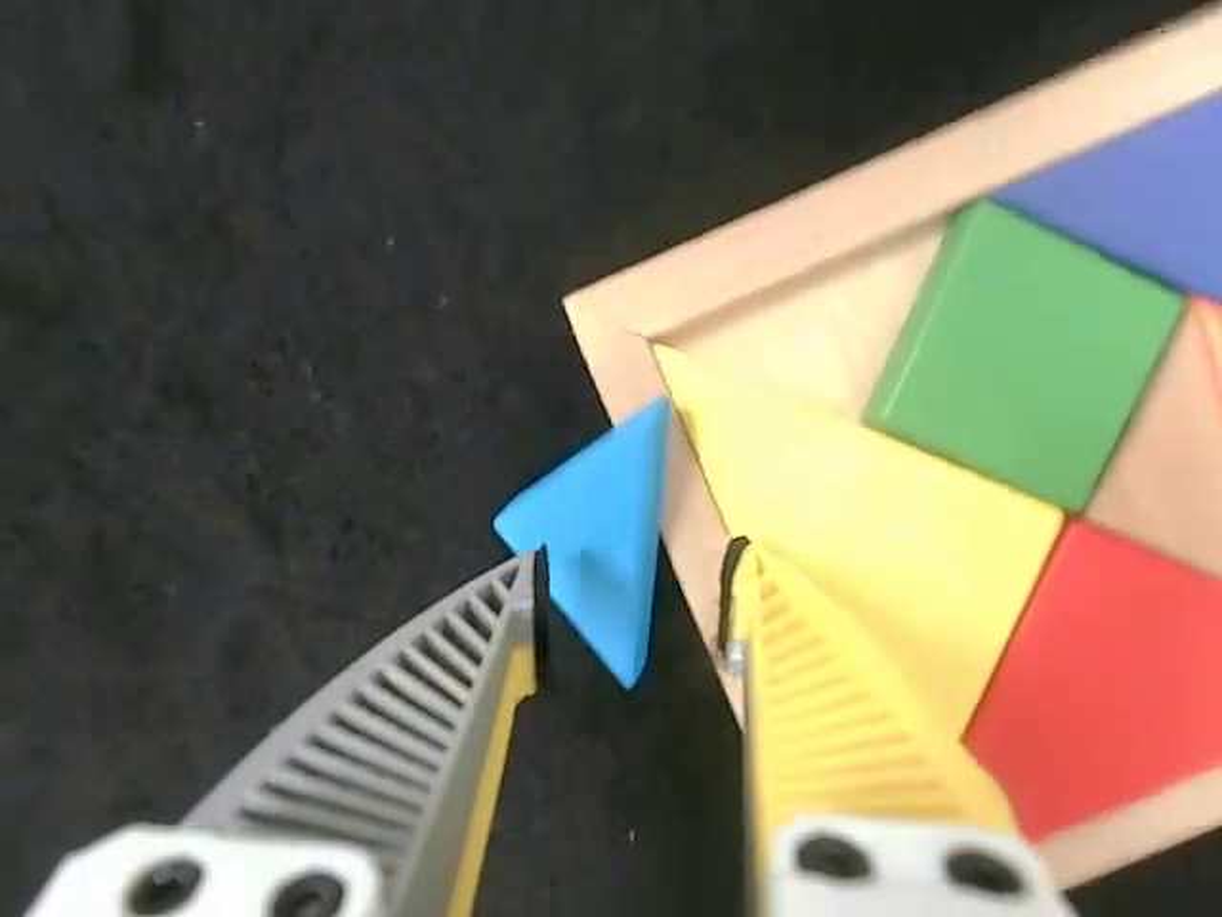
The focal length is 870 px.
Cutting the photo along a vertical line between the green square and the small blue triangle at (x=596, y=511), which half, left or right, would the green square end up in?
Right.
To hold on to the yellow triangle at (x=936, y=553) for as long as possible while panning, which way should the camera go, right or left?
Right.
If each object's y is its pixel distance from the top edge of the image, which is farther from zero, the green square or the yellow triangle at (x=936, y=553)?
The yellow triangle.
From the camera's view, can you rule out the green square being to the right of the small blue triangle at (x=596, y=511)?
No.
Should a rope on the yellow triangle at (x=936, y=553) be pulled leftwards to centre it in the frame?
Yes.
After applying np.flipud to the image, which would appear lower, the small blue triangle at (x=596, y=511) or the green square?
The green square.
